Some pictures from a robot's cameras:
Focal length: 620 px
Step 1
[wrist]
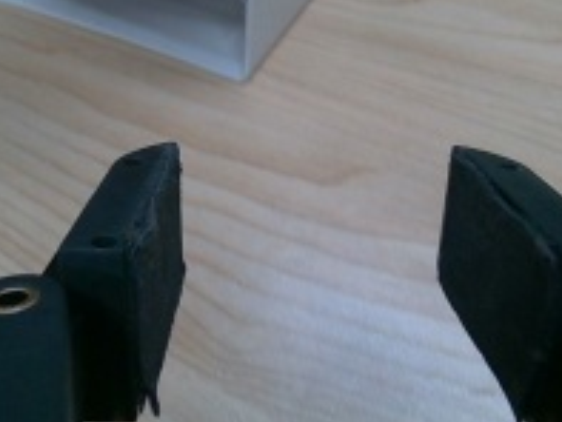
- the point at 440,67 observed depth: 23 centimetres
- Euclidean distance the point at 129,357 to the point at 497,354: 5 centimetres
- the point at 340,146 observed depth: 21 centimetres
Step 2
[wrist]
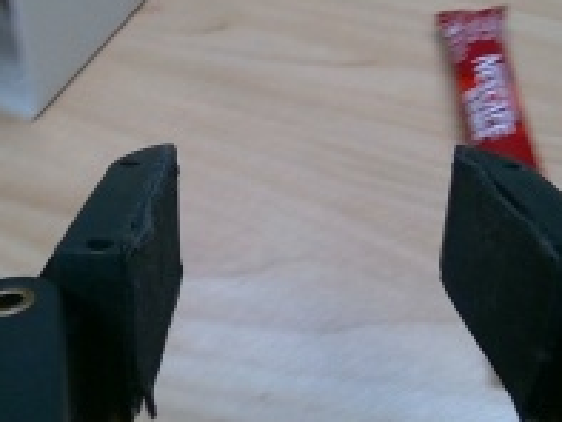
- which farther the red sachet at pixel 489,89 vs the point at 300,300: the red sachet at pixel 489,89
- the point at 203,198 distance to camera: 20 centimetres
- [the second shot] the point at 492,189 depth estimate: 9 centimetres
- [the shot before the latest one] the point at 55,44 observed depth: 24 centimetres
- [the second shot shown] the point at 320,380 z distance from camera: 17 centimetres
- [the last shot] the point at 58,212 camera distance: 20 centimetres
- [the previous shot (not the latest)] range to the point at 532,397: 8 centimetres
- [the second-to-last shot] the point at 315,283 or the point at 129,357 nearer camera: the point at 129,357
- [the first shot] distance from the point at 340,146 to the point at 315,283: 5 centimetres
